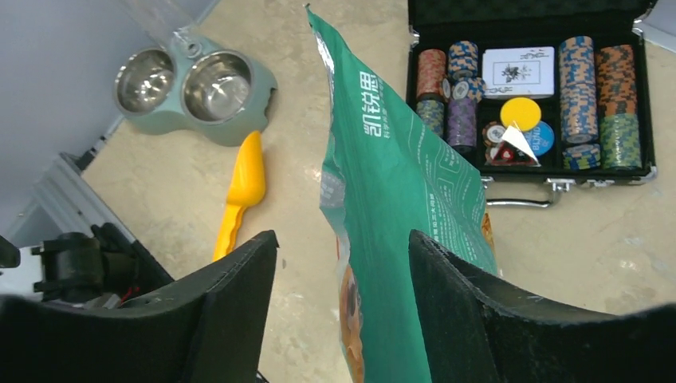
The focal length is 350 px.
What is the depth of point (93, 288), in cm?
47.0
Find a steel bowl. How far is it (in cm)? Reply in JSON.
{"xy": [144, 80], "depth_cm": 62.9}
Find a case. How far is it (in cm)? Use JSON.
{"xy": [498, 24], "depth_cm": 48.3}
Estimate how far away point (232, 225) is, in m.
0.525
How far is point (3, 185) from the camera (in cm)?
62.2
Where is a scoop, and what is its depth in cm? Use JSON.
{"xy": [247, 183], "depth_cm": 50.9}
